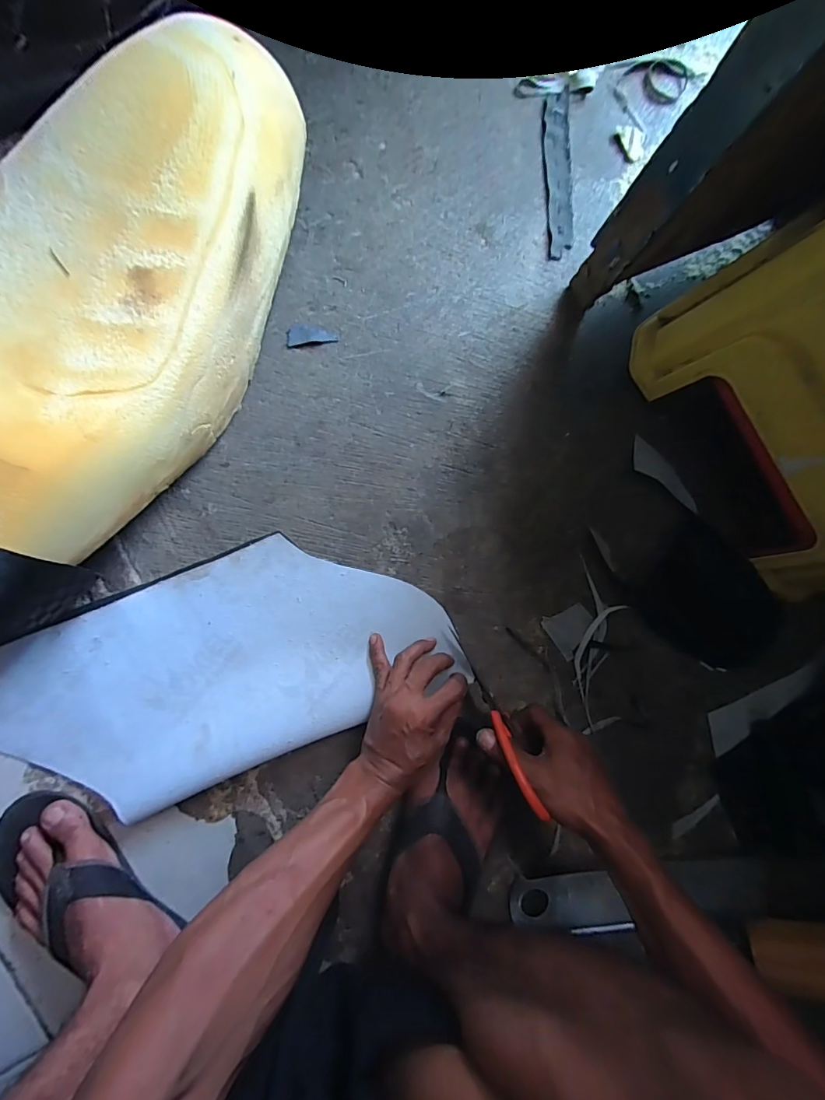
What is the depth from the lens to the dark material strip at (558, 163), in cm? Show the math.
Edges: (554, 94), (559, 260)
Actual span across the view ≈ 19.9 cm
Span in the image = √((559 − 554)² + (260 − 94)²) = 166 px
Focal length ≈ 450 px
Distance from the camera = focal length × actual span / span in the image = 450 × 19.9 / 166 = 53.9 cm
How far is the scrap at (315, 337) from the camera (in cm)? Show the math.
Edges: (285, 343), (337, 336)
Actual span across the view ≈ 5.9 cm
Span in the image = √((337 − 285)² + (343 − 336)²) = 52 px
Distance from the camera = focal length × actual span / span in the image = 450 × 5.9 / 52 = 51.1 cm
